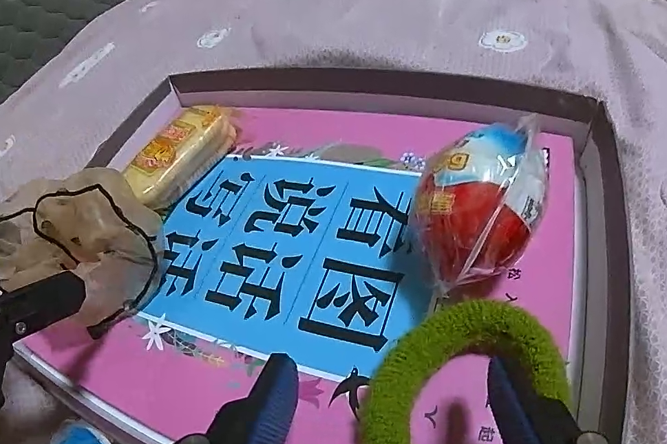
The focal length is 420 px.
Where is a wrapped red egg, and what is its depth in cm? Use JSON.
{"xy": [480, 213], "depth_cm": 14.4}
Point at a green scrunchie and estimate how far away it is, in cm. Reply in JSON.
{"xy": [462, 405], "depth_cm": 14.8}
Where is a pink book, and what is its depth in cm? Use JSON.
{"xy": [332, 254], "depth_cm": 19.5}
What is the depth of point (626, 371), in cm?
12.4
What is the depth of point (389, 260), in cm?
19.1
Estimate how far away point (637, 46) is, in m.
0.28
